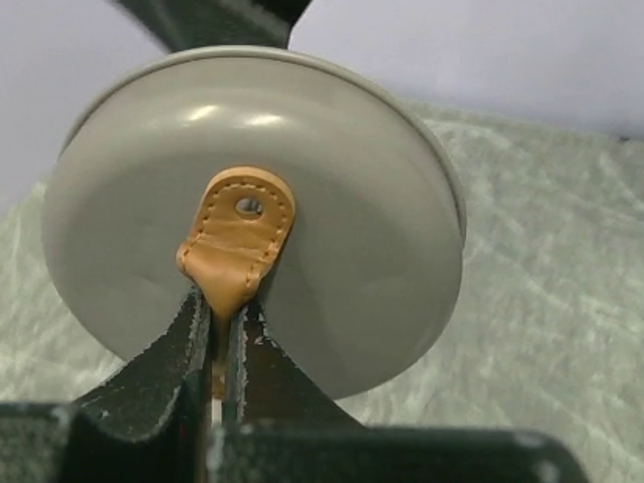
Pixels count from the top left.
the spot at (x=376, y=189) camera depth (inches) = 5
depth to the spot at (x=479, y=296) (inches) = 23
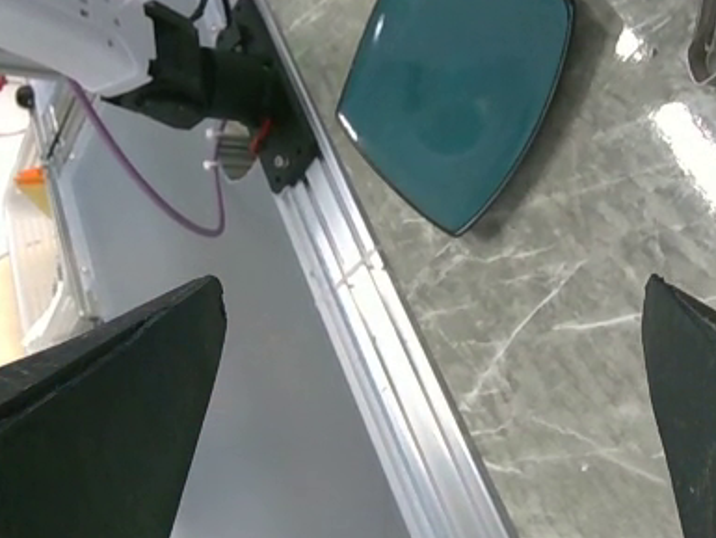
the spot at (x=384, y=380) camera depth (inches) = 23
depth to the spot at (x=408, y=116) (inches) = 20
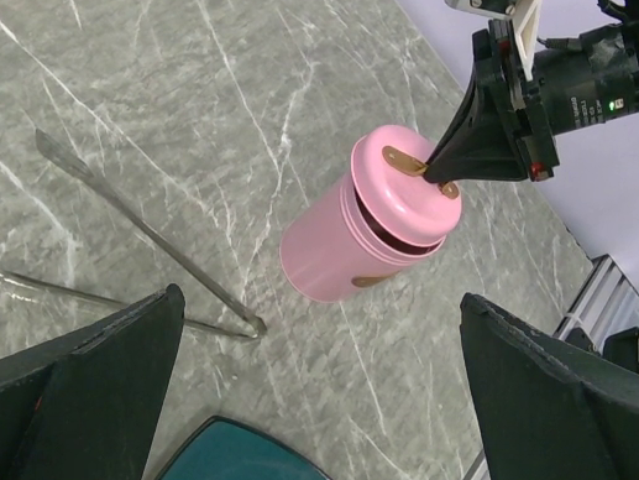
the spot at (x=488, y=233) camera depth (inches) = 28
depth to the spot at (x=122, y=364) (inches) = 4
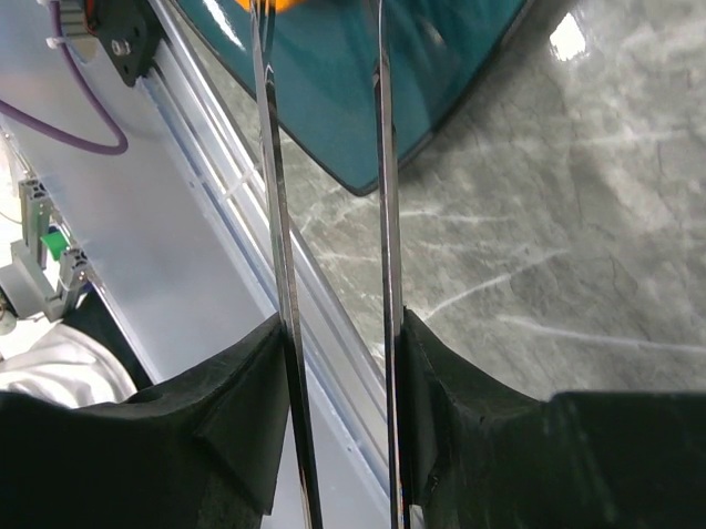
the spot at (x=646, y=97) camera depth (inches) = 5
depth to the spot at (x=548, y=242) (inches) = 7
